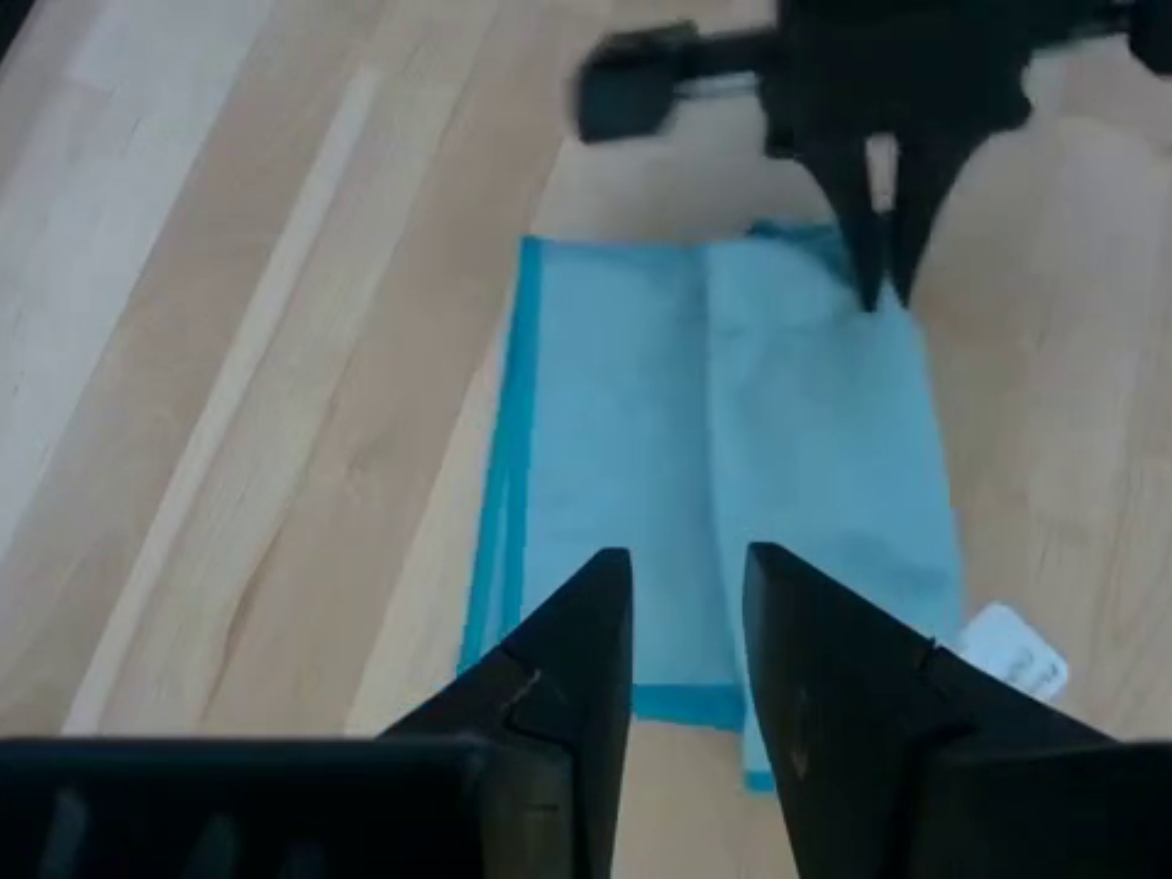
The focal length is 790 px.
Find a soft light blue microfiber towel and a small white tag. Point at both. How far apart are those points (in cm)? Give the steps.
Soft light blue microfiber towel: pixel (714, 426), depth ≈ 28.5 cm
Small white tag: pixel (1007, 650), depth ≈ 27.3 cm
Gap across the image ≈ 12.7 cm
Depth gap = 28.5 − 27.3 = 1.2 cm
Total distance = √(gap across the image² + depth gap²) = √(12.7² + 1.2²) = 12.8 cm
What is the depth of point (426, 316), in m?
0.304
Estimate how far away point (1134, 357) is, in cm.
29.7
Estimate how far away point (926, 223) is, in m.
0.253
